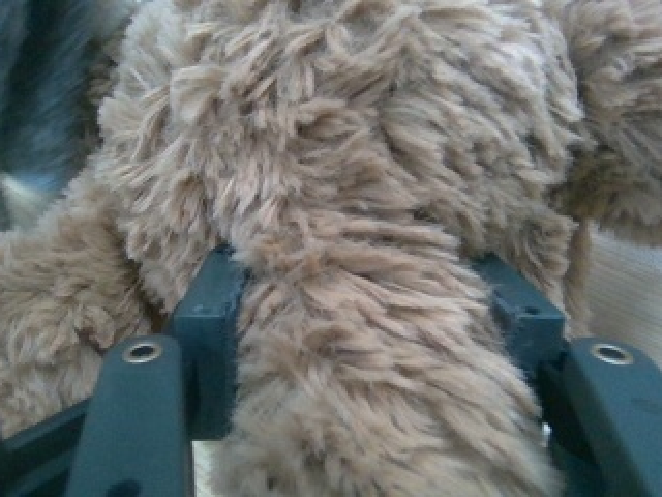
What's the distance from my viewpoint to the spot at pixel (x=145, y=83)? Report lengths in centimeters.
8.6 centimetres
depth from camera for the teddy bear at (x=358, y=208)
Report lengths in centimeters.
7.6 centimetres
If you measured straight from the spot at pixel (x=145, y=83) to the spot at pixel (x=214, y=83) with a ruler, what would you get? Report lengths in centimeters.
1.9 centimetres
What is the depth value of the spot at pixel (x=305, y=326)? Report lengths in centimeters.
7.0 centimetres
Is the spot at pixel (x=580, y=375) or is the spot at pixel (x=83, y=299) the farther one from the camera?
the spot at pixel (x=83, y=299)
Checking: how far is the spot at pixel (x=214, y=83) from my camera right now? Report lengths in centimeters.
7.6 centimetres
